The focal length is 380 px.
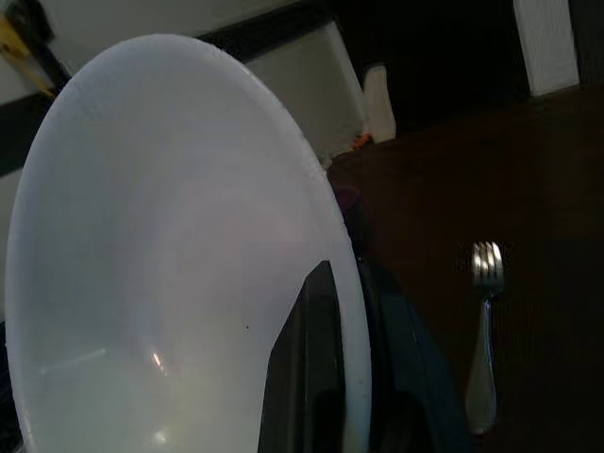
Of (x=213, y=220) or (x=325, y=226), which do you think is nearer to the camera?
(x=325, y=226)

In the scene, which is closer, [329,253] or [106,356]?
[329,253]

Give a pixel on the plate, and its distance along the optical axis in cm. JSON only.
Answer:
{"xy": [169, 263], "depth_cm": 14.1}

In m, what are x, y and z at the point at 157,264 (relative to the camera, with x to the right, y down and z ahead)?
(-0.054, 0.015, 0.143)

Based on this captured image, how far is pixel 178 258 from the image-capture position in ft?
0.451

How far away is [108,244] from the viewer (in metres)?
0.146

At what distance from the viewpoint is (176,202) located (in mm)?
132

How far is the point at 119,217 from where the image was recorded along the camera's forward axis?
14.2 centimetres

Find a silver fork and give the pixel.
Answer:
(484, 330)

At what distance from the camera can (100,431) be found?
13.8cm

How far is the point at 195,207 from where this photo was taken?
128 millimetres

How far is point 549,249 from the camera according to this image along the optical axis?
0.322 m

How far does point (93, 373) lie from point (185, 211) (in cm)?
7.4

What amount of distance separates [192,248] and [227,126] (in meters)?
0.048

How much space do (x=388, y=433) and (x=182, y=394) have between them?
0.323 ft

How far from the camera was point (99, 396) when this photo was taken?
0.143 m

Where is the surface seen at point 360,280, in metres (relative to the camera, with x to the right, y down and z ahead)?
(0.012, 0.012, 0.079)

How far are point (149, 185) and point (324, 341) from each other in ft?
0.304
